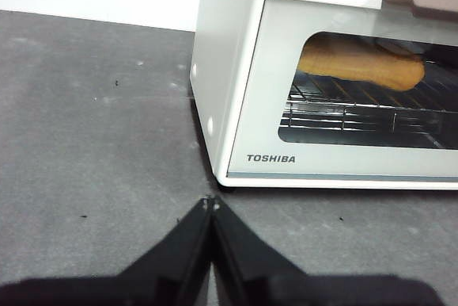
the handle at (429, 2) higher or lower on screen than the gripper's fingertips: higher
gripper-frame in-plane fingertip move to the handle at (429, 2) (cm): 12 to the right and 7 up
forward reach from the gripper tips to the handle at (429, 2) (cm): 11
